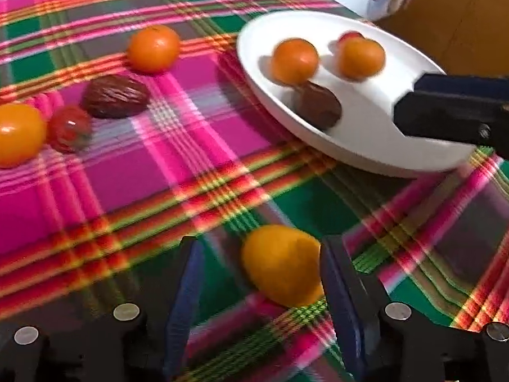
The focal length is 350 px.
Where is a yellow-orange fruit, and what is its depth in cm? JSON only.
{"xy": [283, 265], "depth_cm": 12.6}
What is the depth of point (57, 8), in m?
0.277
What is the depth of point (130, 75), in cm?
22.4
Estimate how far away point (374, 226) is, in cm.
18.0
